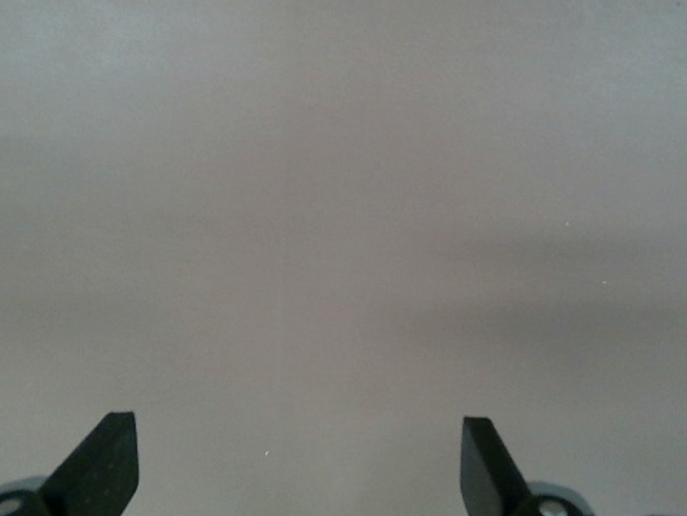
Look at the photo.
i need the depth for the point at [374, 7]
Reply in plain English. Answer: In this image, the depth of the point at [374, 7] is roughly 0.526 m.
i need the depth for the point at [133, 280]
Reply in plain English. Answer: In this image, the depth of the point at [133, 280] is roughly 0.595 m.
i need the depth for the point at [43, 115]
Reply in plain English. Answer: In this image, the depth of the point at [43, 115] is roughly 0.550 m.
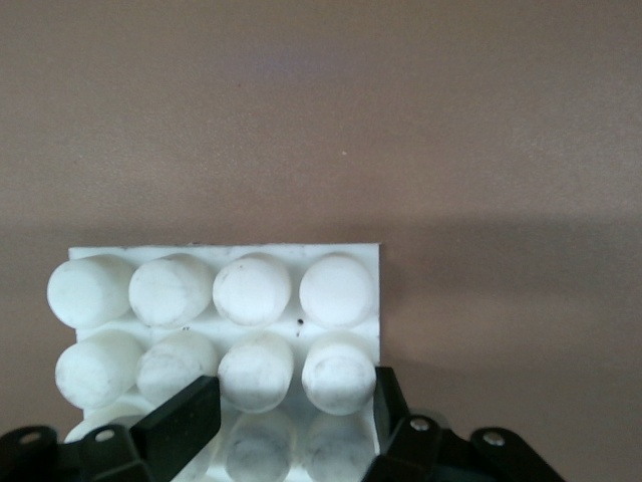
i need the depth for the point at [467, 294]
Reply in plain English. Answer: In this image, the depth of the point at [467, 294] is roughly 0.152 m.
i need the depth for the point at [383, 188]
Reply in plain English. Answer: In this image, the depth of the point at [383, 188] is roughly 0.151 m.
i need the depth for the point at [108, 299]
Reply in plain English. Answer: In this image, the depth of the point at [108, 299] is roughly 0.144 m.
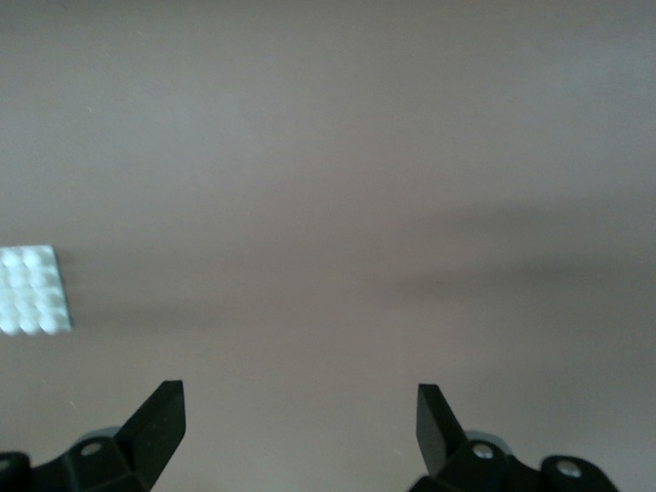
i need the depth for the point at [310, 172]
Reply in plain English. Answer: In this image, the depth of the point at [310, 172] is roughly 0.510 m.
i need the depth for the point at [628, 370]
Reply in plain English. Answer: In this image, the depth of the point at [628, 370] is roughly 0.529 m.
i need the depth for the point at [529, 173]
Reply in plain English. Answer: In this image, the depth of the point at [529, 173] is roughly 0.485 m.
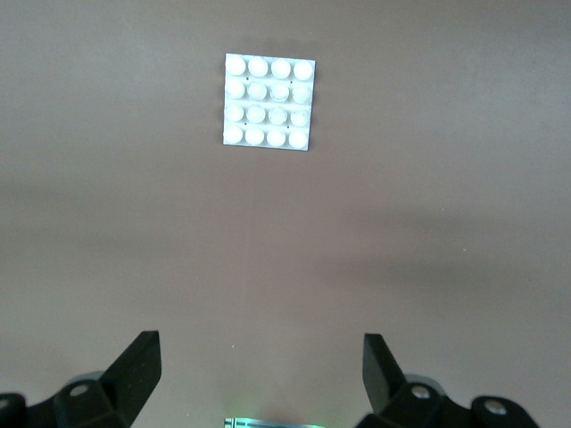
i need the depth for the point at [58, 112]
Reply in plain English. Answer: In this image, the depth of the point at [58, 112] is roughly 0.515 m.
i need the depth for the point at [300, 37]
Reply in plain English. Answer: In this image, the depth of the point at [300, 37] is roughly 0.484 m.
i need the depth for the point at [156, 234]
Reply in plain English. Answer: In this image, the depth of the point at [156, 234] is roughly 0.560 m.
